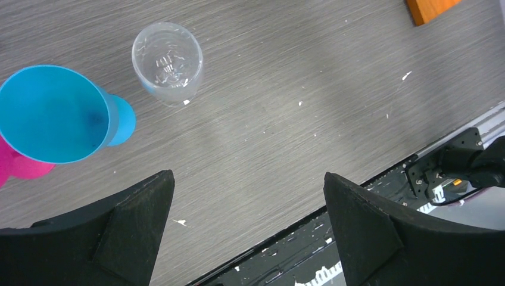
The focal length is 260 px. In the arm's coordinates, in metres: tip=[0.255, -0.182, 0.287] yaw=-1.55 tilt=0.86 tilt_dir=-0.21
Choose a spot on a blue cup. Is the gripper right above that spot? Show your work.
Blue cup: at (64, 119)
Going straight down, the gripper lands at: (206, 149)
Error right in the picture ≈ -0.165 m
Error up in the picture ≈ 0.040 m
Picture right, in the arm's axes = (cos(yaw), sin(yaw)) = (cos(-1.55), sin(-1.55)) = (0.021, -1.000)
Picture up, in the arm's axes = (-sin(yaw), cos(yaw)) = (1.000, 0.021)
Move = error right × picture right + error up × picture up = -0.165 × (0.021, -1.000) + 0.040 × (1.000, 0.021) = (0.037, 0.166) m
New position = tip + move = (0.255, -0.182) + (0.037, 0.166) = (0.292, -0.016) m
Distance to move = √(0.037² + 0.166²) = 0.170 m
Lined up (within 0.02 m)? 0.170 ≥ 0.02, so no
